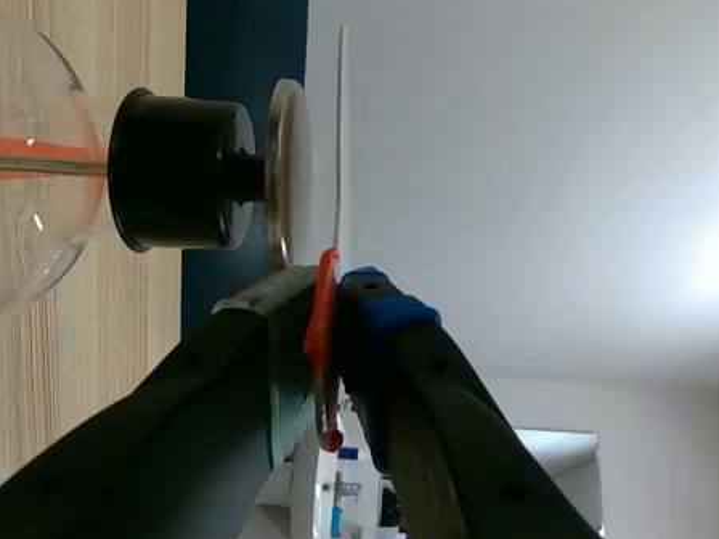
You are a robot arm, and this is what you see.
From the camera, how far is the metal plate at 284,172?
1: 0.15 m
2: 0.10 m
1
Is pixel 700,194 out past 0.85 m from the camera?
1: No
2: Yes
2
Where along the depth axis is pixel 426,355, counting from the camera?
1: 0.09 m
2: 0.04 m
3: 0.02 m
1
